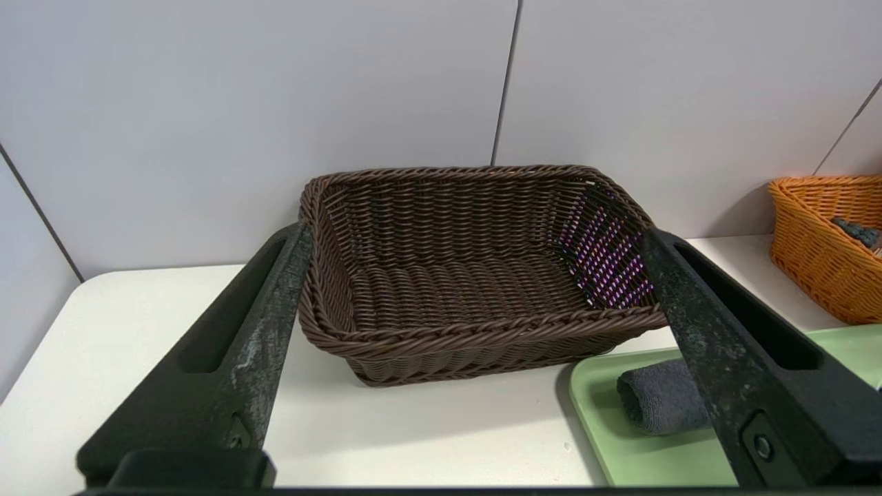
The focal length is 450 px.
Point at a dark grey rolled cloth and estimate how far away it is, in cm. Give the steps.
Pixel: (661, 395)
Edges: (653, 364), (671, 434)
Size in pixels = sqrt((671 - 653)**2 + (434 - 364)**2) = 72 px
Physical size ~ 5.0 cm
Depth = focal length * physical size / size in pixels = 450 * 5.0 / 72 = 31.2 cm
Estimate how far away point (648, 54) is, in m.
0.39
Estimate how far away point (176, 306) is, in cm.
40.8
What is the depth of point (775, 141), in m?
0.48
